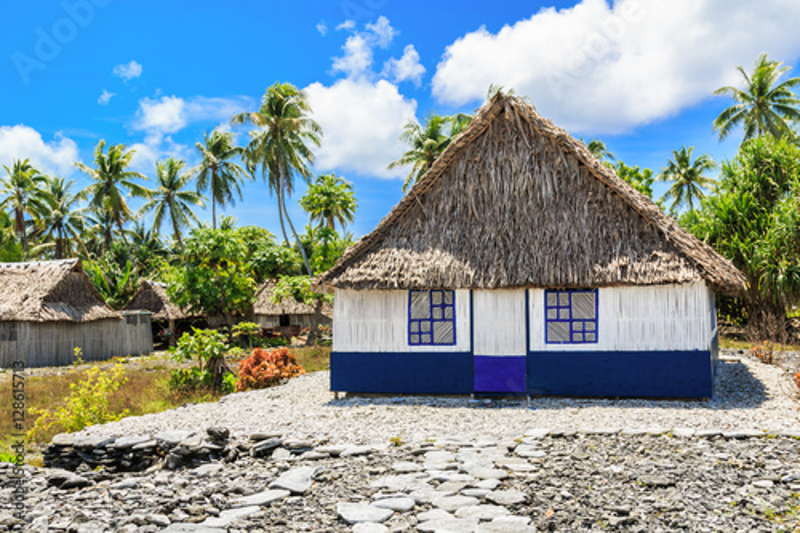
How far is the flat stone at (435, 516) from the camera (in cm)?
531.2
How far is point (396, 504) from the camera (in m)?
5.63
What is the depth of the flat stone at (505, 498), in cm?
566.2
